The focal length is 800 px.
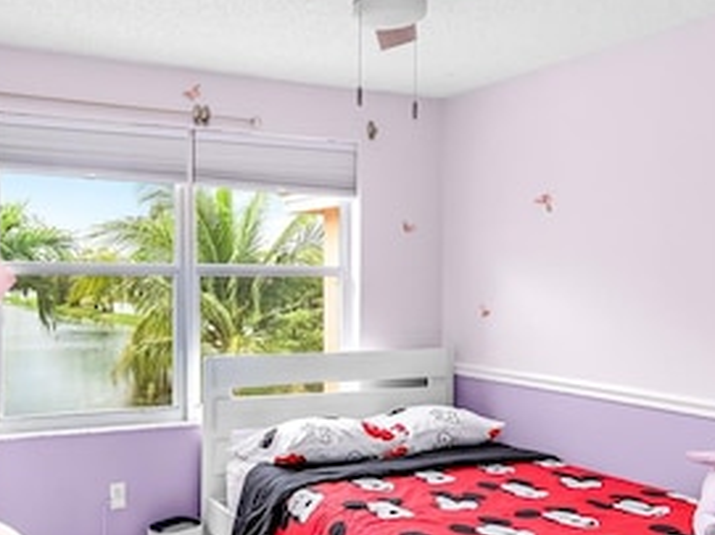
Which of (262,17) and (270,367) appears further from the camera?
(270,367)

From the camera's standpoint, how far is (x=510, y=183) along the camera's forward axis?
4388 millimetres

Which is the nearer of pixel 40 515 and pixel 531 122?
pixel 40 515

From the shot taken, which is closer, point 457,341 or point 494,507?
point 494,507

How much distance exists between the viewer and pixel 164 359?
389 cm

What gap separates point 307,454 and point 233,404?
0.48m

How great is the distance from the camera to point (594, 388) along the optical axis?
12.9ft

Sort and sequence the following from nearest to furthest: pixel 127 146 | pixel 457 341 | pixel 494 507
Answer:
pixel 494 507
pixel 127 146
pixel 457 341

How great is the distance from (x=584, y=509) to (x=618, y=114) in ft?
5.74

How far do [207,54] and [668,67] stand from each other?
194cm

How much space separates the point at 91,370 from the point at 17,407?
1.32 feet

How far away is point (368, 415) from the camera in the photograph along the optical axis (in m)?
4.24

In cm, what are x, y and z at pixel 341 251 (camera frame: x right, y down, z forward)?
(-12, -9, 456)

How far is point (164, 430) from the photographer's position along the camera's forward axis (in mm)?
3727

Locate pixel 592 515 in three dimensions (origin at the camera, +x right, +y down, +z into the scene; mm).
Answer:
(800, 891, 3094)

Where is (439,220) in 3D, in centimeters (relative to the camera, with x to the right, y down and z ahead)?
(42, -27, 479)

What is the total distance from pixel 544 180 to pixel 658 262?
2.37ft

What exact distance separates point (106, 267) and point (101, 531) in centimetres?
124

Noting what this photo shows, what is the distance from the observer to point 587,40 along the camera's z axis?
12.3 feet

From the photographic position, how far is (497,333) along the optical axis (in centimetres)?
441

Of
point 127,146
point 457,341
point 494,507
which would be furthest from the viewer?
point 457,341

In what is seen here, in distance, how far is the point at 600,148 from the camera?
156 inches

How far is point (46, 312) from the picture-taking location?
3.54 metres
